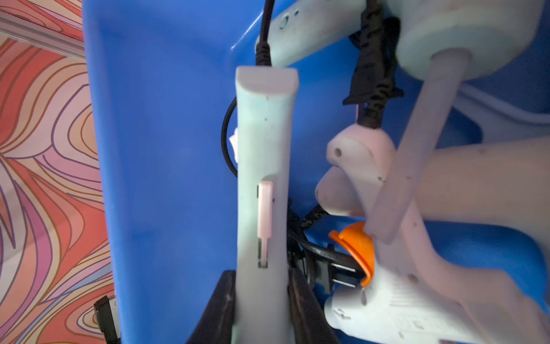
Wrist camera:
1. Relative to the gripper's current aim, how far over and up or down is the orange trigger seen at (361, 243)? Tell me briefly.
Jog 5.6 centimeters to the right and 0.1 centimeters up.
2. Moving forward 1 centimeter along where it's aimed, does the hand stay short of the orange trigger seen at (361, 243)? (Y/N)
Y
